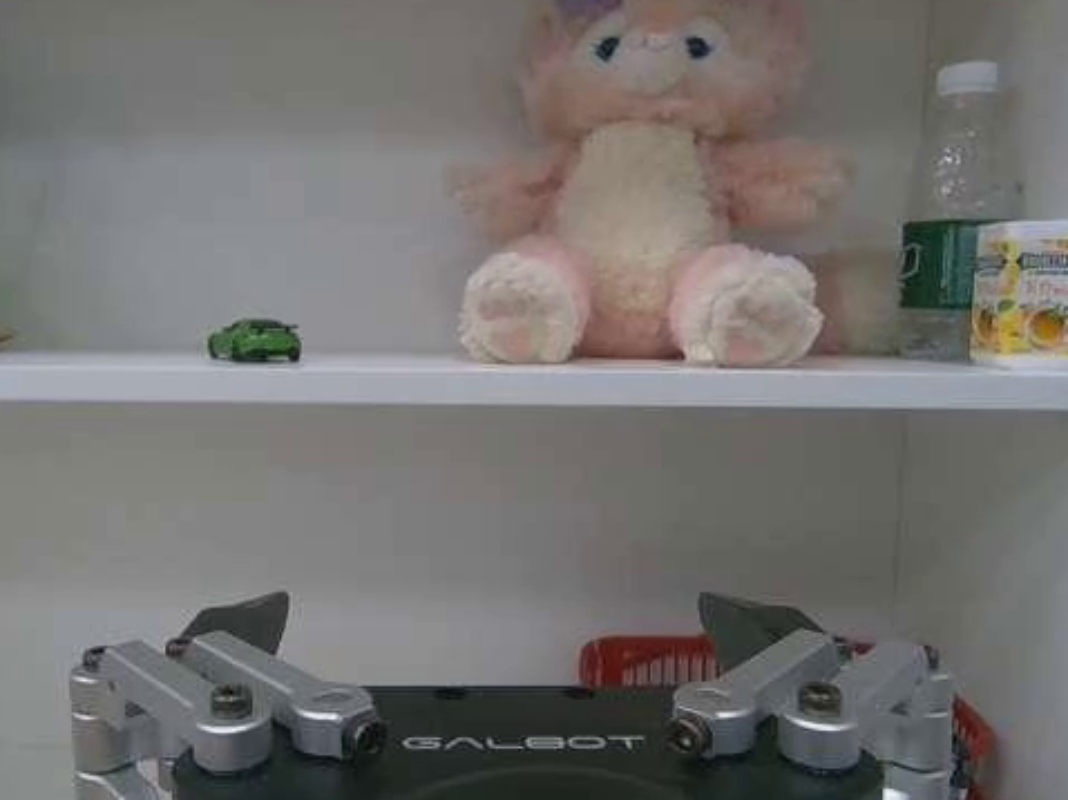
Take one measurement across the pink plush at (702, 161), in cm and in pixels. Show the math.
Physical size ≈ 20.5 cm
Endpoints: (513, 158), (843, 164)
Size in the image = sqrt((843 - 513)^2 + (164 - 158)^2) = 330 px
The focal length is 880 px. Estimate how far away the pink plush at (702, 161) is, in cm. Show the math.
Distance from the camera = focal length * physical size / size in the image = 880 * 20.5 / 330 = 54.7 cm
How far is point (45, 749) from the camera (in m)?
0.746
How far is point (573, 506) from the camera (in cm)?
70.3
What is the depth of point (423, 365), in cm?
50.7
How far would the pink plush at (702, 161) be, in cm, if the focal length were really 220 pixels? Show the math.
Distance from the camera = focal length * physical size / size in the image = 220 * 20.5 / 330 = 13.7 cm
